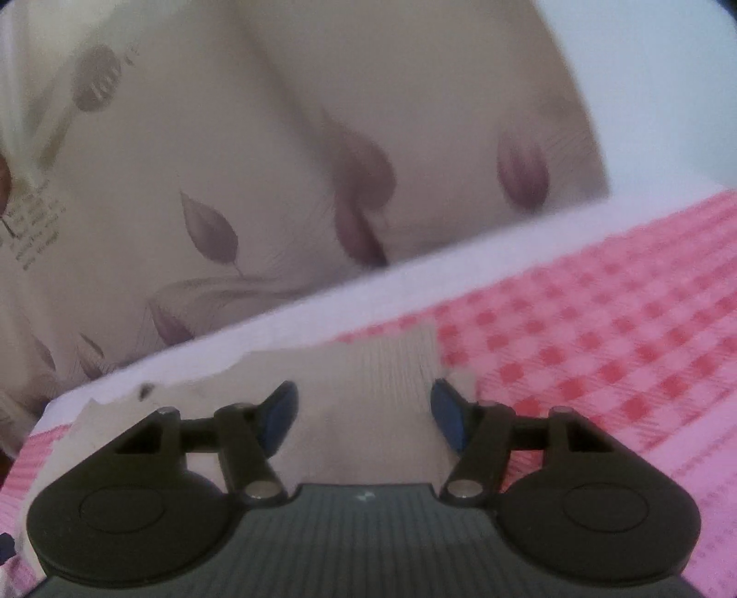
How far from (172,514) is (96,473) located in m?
0.022

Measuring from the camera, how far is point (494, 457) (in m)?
0.064

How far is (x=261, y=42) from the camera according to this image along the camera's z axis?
0.186 meters

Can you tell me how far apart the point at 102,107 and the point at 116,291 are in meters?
0.229

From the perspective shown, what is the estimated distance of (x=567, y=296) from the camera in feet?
0.637

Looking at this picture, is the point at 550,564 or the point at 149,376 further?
the point at 149,376

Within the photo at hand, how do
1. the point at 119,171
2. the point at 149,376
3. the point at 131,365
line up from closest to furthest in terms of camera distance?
the point at 119,171 → the point at 149,376 → the point at 131,365

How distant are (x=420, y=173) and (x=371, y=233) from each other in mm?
76

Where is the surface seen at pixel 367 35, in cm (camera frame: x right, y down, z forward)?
(0.3, -19.3, 19.0)

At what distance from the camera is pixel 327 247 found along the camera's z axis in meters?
0.328

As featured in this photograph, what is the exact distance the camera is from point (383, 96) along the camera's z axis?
216mm

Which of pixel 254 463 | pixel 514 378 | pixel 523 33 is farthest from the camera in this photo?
pixel 523 33

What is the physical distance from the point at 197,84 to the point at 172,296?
0.244m

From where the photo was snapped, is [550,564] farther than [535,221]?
No

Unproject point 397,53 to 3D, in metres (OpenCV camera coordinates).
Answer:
(0.025, -0.185, 0.202)

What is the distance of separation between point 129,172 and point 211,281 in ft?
0.515

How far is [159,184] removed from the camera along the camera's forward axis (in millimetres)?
291

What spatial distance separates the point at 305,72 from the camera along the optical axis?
0.199 meters

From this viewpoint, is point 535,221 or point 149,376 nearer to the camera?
point 535,221

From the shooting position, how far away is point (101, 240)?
12.60 inches

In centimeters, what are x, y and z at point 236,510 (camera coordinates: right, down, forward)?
(-2.3, 3.7, 5.1)

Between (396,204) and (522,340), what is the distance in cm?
15.0

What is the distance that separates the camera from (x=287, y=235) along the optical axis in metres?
0.324
